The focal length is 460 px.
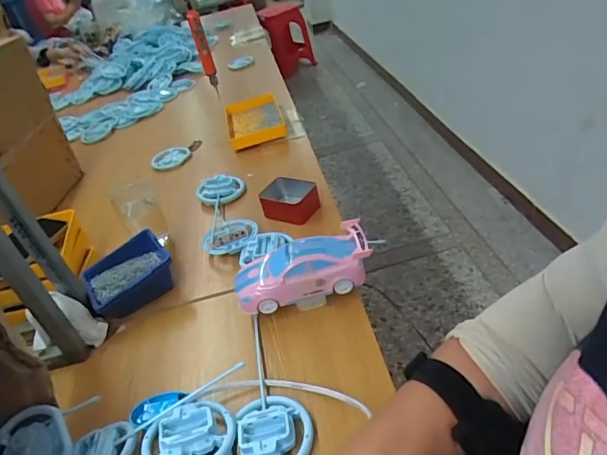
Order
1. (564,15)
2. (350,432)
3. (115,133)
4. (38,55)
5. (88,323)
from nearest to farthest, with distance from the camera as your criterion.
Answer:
1. (350,432)
2. (88,323)
3. (564,15)
4. (115,133)
5. (38,55)

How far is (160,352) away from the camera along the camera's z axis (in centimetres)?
68.6

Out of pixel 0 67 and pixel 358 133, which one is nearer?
pixel 0 67

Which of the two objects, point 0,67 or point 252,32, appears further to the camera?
point 252,32

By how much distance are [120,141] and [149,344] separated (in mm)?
690

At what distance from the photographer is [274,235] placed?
764 millimetres

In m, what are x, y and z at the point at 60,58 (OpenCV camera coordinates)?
(-0.857, -0.595, 1.627)

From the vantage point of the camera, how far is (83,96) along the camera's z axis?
1.454 meters

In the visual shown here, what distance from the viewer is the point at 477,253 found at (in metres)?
1.612

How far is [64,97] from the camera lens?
147.8 centimetres

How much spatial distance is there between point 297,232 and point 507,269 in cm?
101.2

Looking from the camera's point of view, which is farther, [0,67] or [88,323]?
[0,67]

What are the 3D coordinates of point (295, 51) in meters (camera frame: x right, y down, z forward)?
(-0.033, -0.698, 1.833)

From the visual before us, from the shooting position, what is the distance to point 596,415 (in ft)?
0.501

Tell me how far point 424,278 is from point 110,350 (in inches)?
44.26

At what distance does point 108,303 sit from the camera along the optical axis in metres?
0.700

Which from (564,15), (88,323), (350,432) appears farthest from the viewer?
(564,15)

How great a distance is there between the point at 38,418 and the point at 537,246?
1563 mm

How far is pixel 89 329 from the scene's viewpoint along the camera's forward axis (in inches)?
27.10

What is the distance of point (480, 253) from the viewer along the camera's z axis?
5.288ft

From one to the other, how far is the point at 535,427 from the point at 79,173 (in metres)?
1.136

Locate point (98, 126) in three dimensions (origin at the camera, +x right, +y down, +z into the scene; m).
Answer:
(-0.559, -0.277, 1.260)

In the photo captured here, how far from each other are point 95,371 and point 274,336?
0.267 metres
